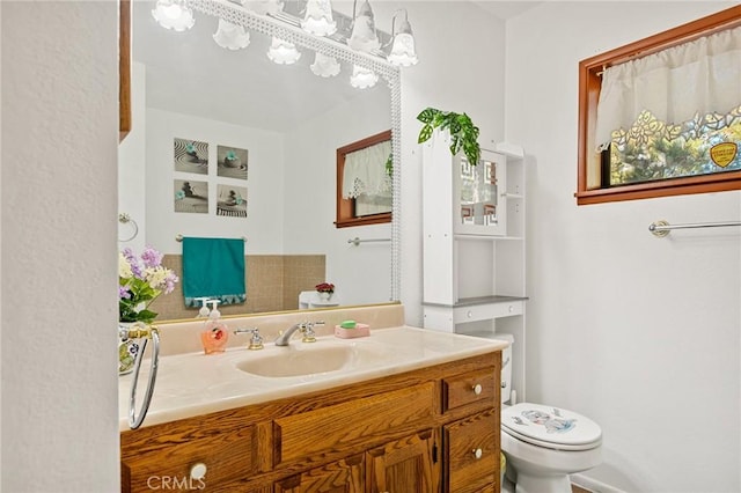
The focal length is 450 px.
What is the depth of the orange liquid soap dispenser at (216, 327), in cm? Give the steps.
Endpoints: (214, 299), (214, 354)
Physical span ≈ 17.6 cm
Span in the image = 354 − 299 = 55 px
Distance = focal length × physical span / span in the image = 450 × 17.6 / 55 = 144.0 cm
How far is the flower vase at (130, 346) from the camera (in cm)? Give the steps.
Endpoints: (129, 322), (128, 373)
Physical span ≈ 13.4 cm
Span in the image = √((129 − 128)² + (373 − 322)²) = 51 px
Distance = focal length × physical span / span in the image = 450 × 13.4 / 51 = 118.2 cm
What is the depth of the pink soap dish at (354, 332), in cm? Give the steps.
Endpoints: (334, 332), (370, 330)
Physical span ≈ 14.1 cm
Span in the image = √((370 − 334)² + (332 − 330)²) = 36 px
Distance = focal length × physical span / span in the image = 450 × 14.1 / 36 = 176.2 cm
